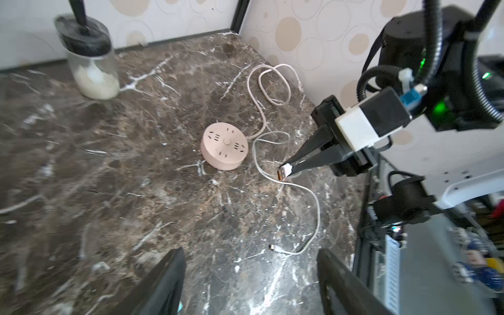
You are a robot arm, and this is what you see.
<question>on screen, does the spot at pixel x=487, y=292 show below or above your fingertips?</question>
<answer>Below.</answer>
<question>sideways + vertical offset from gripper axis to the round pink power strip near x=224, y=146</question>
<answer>Left by 5 cm / down by 6 cm.</answer>
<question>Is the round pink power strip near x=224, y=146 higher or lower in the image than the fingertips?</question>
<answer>Higher.</answer>
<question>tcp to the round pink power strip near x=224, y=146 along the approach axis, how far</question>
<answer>28 cm.</answer>
